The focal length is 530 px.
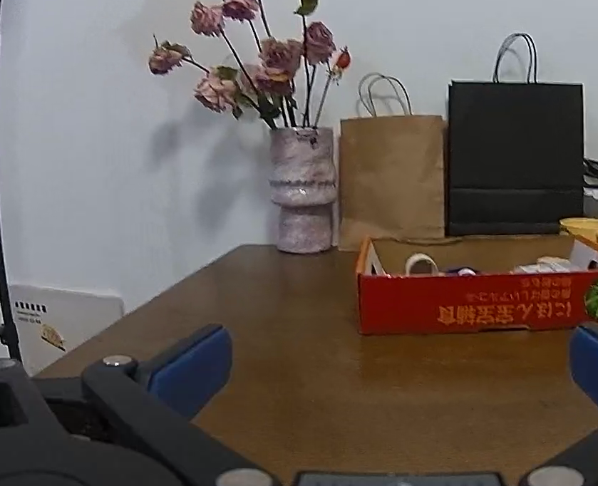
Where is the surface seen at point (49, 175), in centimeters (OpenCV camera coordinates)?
(-66.2, -15.9, 128.2)

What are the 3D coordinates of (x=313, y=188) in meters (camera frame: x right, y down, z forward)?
(0.026, -0.102, 0.997)

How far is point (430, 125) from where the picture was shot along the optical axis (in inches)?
38.46

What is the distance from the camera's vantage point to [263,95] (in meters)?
0.972

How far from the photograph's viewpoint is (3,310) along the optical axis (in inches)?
38.13

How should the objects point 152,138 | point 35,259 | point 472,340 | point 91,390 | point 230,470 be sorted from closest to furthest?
1. point 230,470
2. point 91,390
3. point 472,340
4. point 152,138
5. point 35,259

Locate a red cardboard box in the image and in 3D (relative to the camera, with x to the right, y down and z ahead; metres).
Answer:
[498, 303], at (0.216, 0.069, 0.553)

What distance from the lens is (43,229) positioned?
1318 millimetres

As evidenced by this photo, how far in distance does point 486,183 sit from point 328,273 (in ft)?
1.095

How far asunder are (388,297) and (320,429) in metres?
0.213

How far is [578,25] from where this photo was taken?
91.4 cm

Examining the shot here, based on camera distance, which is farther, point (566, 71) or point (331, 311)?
point (566, 71)

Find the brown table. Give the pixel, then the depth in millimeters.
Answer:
(299, 363), 527 millimeters

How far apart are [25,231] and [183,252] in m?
0.508

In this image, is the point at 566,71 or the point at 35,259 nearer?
the point at 566,71

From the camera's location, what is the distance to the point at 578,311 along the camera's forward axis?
0.539 meters

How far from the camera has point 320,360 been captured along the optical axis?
1.745 ft

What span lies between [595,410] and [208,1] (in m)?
1.090

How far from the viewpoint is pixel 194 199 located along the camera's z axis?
1191mm

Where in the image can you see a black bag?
(516, 157)

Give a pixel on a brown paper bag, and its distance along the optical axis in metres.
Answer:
(393, 182), 1.006 metres
